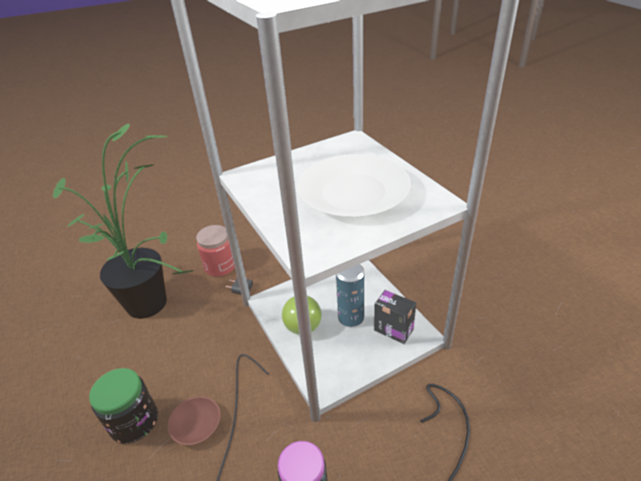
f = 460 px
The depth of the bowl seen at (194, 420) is 79.3 cm.
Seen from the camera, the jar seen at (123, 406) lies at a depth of 71.4 cm.
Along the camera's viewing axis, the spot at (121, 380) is 74.6 cm out.
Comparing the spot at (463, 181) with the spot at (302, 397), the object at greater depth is the spot at (463, 181).
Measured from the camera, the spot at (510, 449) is 72.8 cm away.
